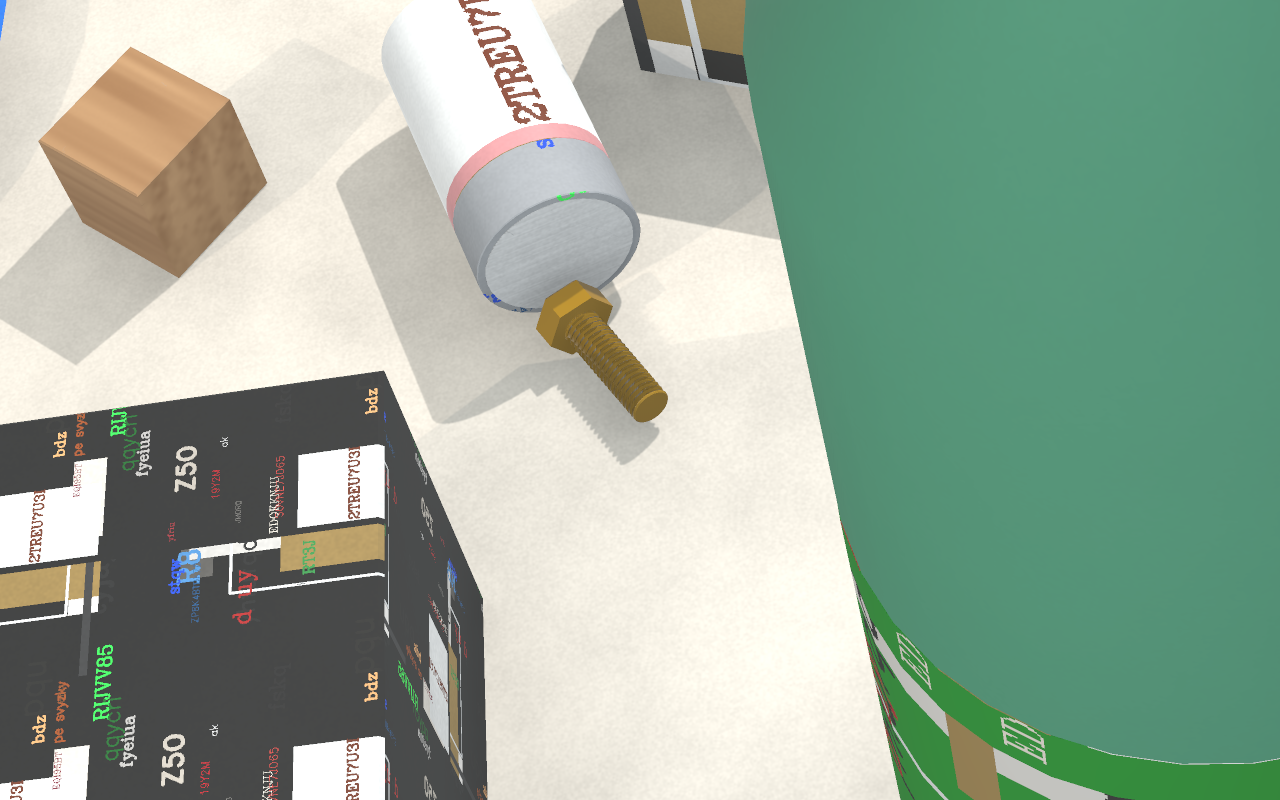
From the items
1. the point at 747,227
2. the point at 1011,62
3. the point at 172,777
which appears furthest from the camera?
the point at 747,227

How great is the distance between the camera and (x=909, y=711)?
1.157 feet

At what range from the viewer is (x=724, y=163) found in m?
0.574

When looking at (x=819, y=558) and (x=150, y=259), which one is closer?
(x=819, y=558)

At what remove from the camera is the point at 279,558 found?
1.469ft

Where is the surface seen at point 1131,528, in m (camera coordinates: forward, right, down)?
(0.278, 0.047, 0.012)

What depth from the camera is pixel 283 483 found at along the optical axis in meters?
0.455

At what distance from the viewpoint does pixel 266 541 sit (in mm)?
450

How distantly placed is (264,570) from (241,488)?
16mm

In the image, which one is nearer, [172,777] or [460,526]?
[172,777]

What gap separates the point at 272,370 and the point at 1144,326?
13.09 inches

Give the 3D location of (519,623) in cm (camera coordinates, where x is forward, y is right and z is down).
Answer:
(52.3, -2.2, 4.1)

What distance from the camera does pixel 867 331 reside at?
0.276 metres

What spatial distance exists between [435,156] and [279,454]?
0.113 m

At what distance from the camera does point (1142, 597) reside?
11.38 inches

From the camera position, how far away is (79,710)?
439 mm

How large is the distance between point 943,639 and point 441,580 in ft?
0.594
